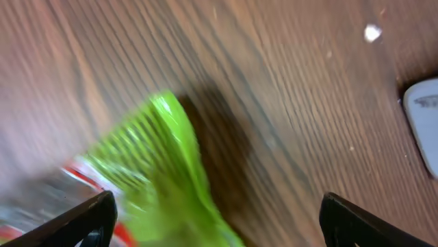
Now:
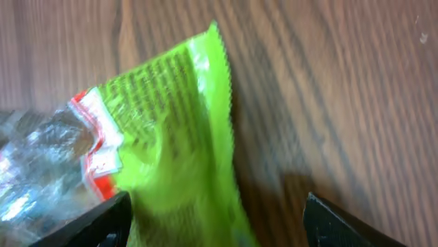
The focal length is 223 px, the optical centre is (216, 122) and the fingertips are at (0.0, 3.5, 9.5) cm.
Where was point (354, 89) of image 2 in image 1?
[287, 103]
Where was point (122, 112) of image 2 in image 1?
[114, 170]
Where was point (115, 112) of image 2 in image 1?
[108, 171]
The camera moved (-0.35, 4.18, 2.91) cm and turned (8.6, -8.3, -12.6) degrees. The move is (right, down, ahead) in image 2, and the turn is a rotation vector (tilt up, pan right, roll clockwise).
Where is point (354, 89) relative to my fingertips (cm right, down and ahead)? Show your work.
Match in image 1: (287, 103)
Lens distortion: small
Corrected for the turn = (287, 103) rotated by (-8.6, 8.3, 12.6) degrees = (324, 157)
Disparity in y = 157 − 89 = 68 px
Pixels from centre = 157 − 122 = 35 px
Depth = (focal length × move down − pixels from centre × move ahead) / disparity = (223 × 4.18 − 35 × 2.91) / 68 = (932.14 − 101.85) / 68 = 830.29 / 68 = 12.2 cm
Right of the camera = (x − centre x) × depth / focal length = (354 − 216) × 12.2 / 223 = 7.5 cm
Down from the camera = (y − centre y) × depth / focal length = (89 − 122) × 12.2 / 223 = -1.8 cm
From the fingertips = (right, down, depth) − fingertips = (7.5, -1.8, 12.2) − (0.0, 3.5, 9.5) = (7.5, -5.3, 2.7) cm
Between the fingers? no
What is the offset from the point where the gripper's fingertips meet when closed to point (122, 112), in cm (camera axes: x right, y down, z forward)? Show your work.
Match in image 1: (114, 170)
Lens distortion: small
Corrected for the turn = (114, 170) rotated by (-8.6, 8.3, 12.6) degrees = (137, 182)
Disparity in y = 182 − 112 = 70 px
Pixels from centre = 182 − 122 = 60 px
Depth = (focal length × move down − pixels from centre × move ahead) / disparity = (223 × 4.18 − 60 × 2.91) / 70 = (932.14 − 174.6) / 70 = 757.54 / 70 = 10.8 cm
Right of the camera = (x − centre x) × depth / focal length = (122 − 216) × 10.8 / 223 = -4.6 cm
Down from the camera = (y − centre y) × depth / focal length = (112 − 122) × 10.8 / 223 = -0.5 cm
From the fingertips = (right, down, depth) − fingertips = (-4.6, -0.5, 10.8) − (0.0, 3.5, 9.5) = (-4.6, -4.0, 1.3) cm
Between the fingers? no
